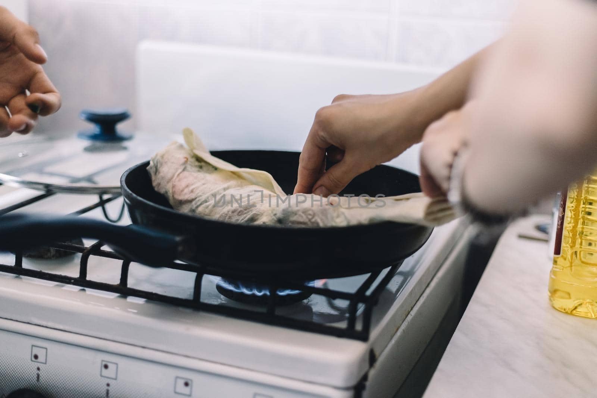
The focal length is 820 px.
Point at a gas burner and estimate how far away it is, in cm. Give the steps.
Position in the image: (258, 292)
Edges: (215, 287), (310, 296)
Span in the image = √((310 - 215)² + (296 - 287)²) = 95 px
Actual span ≈ 7.8 cm
Distance from the camera = focal length · actual span / span in the image = 820 · 7.8 / 95 = 67.3 cm
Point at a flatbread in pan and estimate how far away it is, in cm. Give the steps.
Position in the image: (267, 196)
Edges: (150, 174), (450, 219)
Span in the image = √((450 - 150)² + (219 - 174)²) = 303 px
Actual span ≈ 25.8 cm
Distance from the camera = focal length · actual span / span in the image = 820 · 25.8 / 303 = 69.8 cm
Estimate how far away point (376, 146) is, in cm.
66.4
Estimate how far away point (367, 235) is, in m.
0.610
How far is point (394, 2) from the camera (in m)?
1.023
